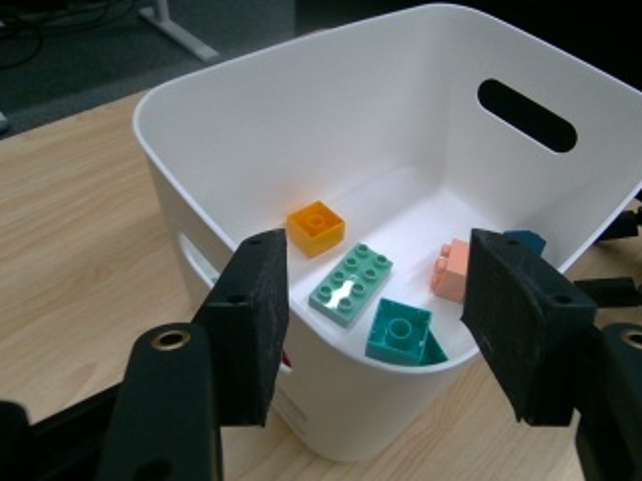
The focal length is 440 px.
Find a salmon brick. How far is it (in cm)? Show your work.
Pixel: (452, 269)
Opposite edges: (446, 298), (453, 238)
Apparent size = √((453 − 446)² + (298 − 238)²) = 60 px
Physical size ≈ 4.3 cm
Distance from the camera = focal length × physical size ÷ apparent size = 440 × 4.3 ÷ 60 = 31.5 cm
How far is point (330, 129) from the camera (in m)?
0.311
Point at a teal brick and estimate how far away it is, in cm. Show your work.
Pixel: (400, 331)
Opposite edges: (372, 327), (428, 341)
Apparent size = √((428 − 372)² + (341 − 327)²) = 58 px
Physical size ≈ 3.5 cm
Distance from the camera = focal length × physical size ÷ apparent size = 440 × 3.5 ÷ 58 = 26.6 cm
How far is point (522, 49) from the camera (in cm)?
29.5
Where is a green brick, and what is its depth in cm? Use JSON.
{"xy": [352, 283], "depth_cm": 30.3}
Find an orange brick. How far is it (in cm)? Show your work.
Pixel: (313, 227)
Opposite edges: (305, 205), (326, 248)
Apparent size = √((326 − 305)² + (248 − 205)²) = 48 px
Physical size ≈ 3.7 cm
Distance from the camera = focal length × physical size ÷ apparent size = 440 × 3.7 ÷ 48 = 33.9 cm
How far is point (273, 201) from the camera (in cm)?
31.5
